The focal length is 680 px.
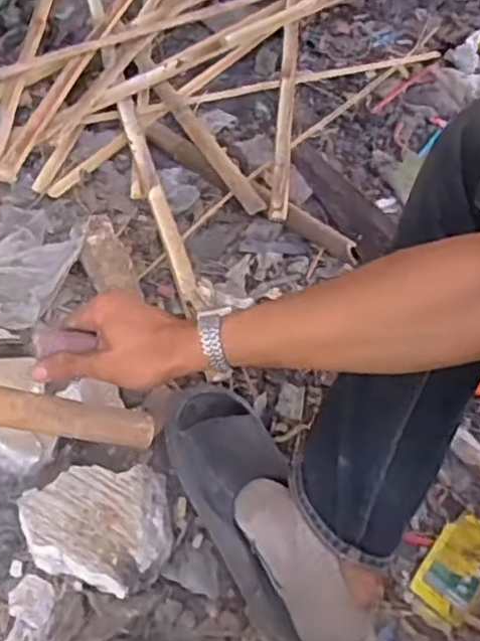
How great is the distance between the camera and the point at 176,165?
3.617 feet

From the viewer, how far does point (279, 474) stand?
773 millimetres

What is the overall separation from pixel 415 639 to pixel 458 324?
0.411 metres

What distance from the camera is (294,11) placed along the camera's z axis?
4.046 ft

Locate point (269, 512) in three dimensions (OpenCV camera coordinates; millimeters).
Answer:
(25, 182, 711)

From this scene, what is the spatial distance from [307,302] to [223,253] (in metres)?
0.505

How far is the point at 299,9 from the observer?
1226 mm

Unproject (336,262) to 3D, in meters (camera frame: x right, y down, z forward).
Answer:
(0.136, -0.087, 0.992)

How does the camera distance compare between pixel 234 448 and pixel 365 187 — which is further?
pixel 365 187

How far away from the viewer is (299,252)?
1005 millimetres

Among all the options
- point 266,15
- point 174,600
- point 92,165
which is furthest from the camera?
point 266,15

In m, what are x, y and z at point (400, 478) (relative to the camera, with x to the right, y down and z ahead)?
(0.139, 0.135, 0.659)

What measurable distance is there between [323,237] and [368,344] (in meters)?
0.510

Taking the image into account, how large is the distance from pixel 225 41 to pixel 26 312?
2.074 ft

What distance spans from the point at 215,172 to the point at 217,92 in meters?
0.205

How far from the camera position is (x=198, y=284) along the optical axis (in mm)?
954

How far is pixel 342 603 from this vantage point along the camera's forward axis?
0.688 metres

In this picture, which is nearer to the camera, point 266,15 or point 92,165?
point 92,165

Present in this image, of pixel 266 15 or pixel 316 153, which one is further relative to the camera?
pixel 266 15

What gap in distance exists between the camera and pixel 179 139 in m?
1.115

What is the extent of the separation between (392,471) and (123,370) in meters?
0.261

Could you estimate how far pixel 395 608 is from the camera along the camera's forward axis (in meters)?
0.776

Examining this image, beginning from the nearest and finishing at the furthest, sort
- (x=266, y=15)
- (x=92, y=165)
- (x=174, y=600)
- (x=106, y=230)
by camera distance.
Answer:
(x=174, y=600) < (x=106, y=230) < (x=92, y=165) < (x=266, y=15)
